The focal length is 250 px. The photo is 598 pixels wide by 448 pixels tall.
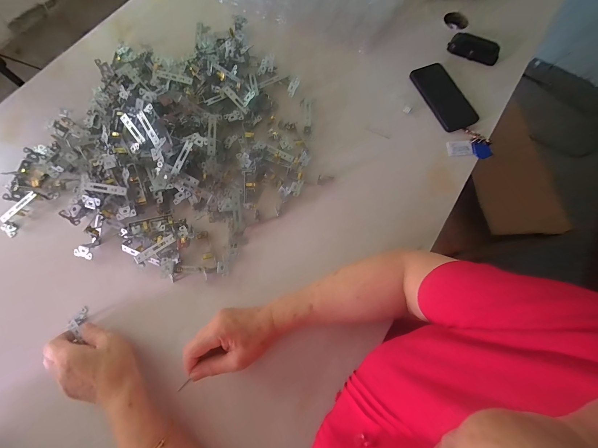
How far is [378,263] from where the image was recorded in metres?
0.379

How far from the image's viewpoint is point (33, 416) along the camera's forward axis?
0.419 m

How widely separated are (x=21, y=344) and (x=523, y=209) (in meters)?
1.623

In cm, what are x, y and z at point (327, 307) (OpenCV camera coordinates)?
(4.1, 12.1, 37.0)

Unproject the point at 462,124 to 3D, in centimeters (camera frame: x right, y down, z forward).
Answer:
(35.8, -21.8, 55.6)

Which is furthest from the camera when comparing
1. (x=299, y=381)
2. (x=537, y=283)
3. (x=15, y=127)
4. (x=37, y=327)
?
(x=15, y=127)

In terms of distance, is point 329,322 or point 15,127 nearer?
point 329,322

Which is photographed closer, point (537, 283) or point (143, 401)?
point (537, 283)

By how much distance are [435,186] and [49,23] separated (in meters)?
2.742

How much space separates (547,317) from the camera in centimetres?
20.2

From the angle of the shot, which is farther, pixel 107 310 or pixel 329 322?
pixel 107 310

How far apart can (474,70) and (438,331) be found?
61.0cm

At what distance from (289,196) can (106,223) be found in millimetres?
331

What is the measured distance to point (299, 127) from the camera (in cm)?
51.5

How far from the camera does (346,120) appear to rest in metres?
0.528

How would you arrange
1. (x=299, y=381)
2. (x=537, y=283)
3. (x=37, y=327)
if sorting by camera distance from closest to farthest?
(x=537, y=283) < (x=299, y=381) < (x=37, y=327)

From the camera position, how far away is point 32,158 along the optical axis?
49.7 cm

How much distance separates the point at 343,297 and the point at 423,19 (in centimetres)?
68.0

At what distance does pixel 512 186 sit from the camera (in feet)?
3.429

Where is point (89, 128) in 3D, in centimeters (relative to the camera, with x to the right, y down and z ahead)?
(-41.0, -18.8, 49.9)

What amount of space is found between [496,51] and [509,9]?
22.5cm

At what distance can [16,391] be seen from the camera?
0.430 metres

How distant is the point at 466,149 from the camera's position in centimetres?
51.2
